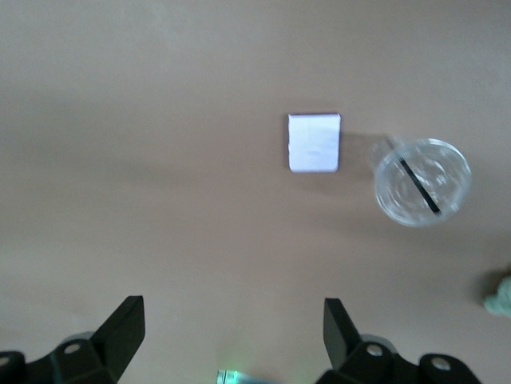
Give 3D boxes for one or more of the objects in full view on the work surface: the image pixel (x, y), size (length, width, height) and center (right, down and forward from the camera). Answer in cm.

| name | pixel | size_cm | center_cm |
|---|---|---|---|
| clear plastic cup | [421, 182] | [9.6, 9.4, 17.2] | [19.0, -2.8, 38.9] |

